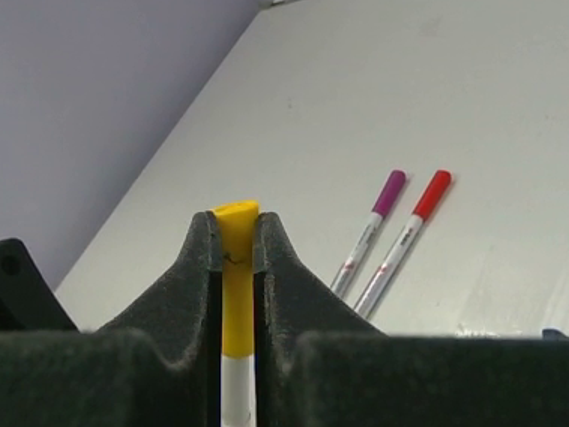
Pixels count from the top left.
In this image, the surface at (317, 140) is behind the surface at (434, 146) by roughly 108 mm.
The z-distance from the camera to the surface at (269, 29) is 850 mm.
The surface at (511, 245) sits 388 mm from the camera.
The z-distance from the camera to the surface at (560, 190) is 390 mm.
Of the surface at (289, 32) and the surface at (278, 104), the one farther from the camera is the surface at (289, 32).
